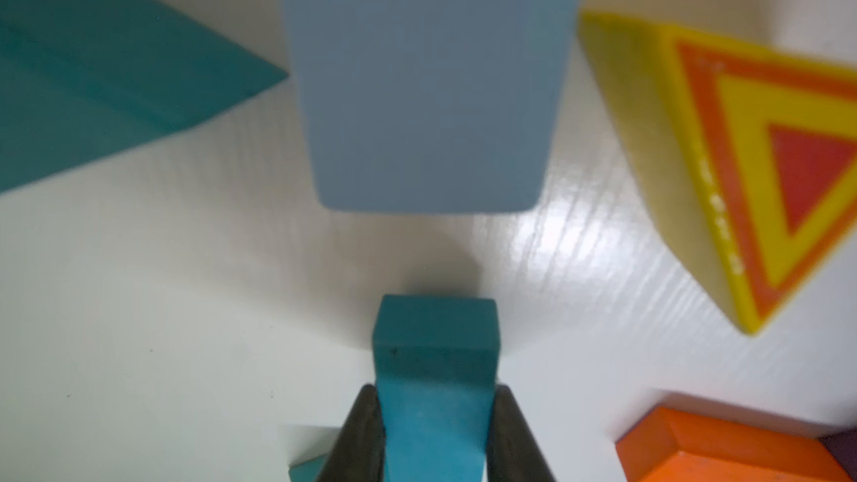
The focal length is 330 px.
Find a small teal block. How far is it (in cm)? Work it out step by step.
Location: (434, 335)
Edge pixels: (380, 403), (491, 408)
Apparent span = sqrt((491 - 380)**2 + (408 - 403)**2) = 111 px
Actual span ~ 2.7 cm
Distance = focal length * actual span / apparent span = 330 * 2.7 / 111 = 8.0 cm
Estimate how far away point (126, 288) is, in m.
0.096
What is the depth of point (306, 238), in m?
0.085
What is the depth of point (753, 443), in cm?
11.3
